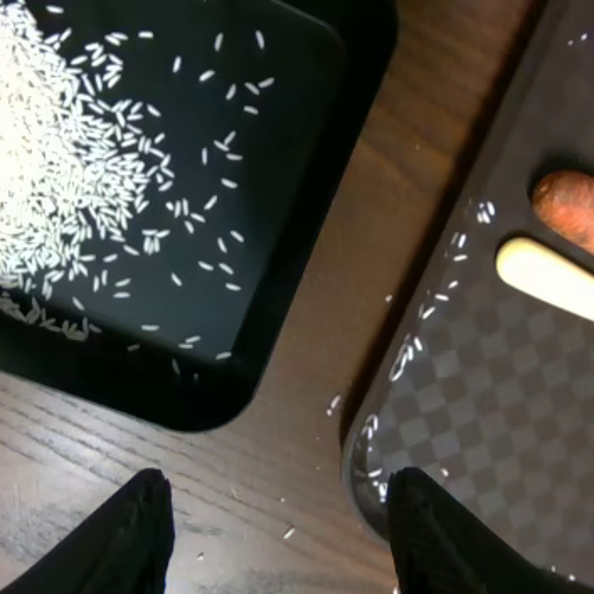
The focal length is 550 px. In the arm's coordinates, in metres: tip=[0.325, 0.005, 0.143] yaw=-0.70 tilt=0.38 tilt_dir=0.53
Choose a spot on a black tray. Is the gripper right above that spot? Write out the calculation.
Black tray: at (164, 384)
Going straight down, the gripper lands at: (227, 347)
Gap right in the picture ≈ -0.028 m
Gap up in the picture ≈ -0.015 m
Picture right, in the arm's axes = (cos(yaw), sin(yaw)) = (cos(-0.70), sin(-0.70)) = (0.765, -0.644)
Picture up, in the arm's axes = (-sin(yaw), cos(yaw)) = (0.644, 0.765)
Move = gap right × picture right + gap up × picture up = -0.028 × (0.765, -0.644) + (-0.015) × (0.644, 0.765) = (-0.031, 0.007) m
Goal = tip + move = (0.325, 0.005) + (-0.031, 0.007) = (0.294, 0.012) m
Length of the move = √((-0.031)² + 0.007²) = 0.032 m
Lined up (within 0.02 m)? 0.032 ≥ 0.02, so no
